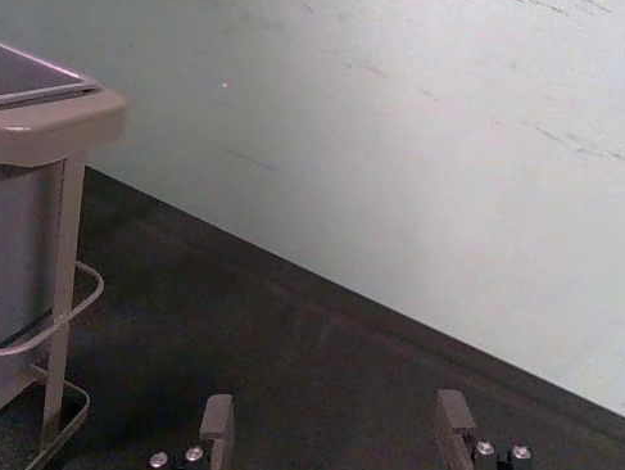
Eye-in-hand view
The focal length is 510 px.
> Is point 42,95 or point 280,353 the nearer one?
Point 42,95
> How much farther than point 58,99 is point 309,66 from the camera (millimeters)?
Around 509 mm
> What distance separates point 280,353 from point 107,139 (millimeters)?
Around 208 mm
> Tell me how far into the scene point 40,168 sits, measured from the camera. [millimeters]
Around 158 mm
> Depth of point 132,161 from the viewer (millimeters)?
Around 801 mm
> What's the as-the-crow-flies distance from point 42,95 to point 58,99 (millimeters)?
Around 9 mm
> If I'm looking through this camera, how far away is point 107,139 (millimeters)?
Around 164 mm
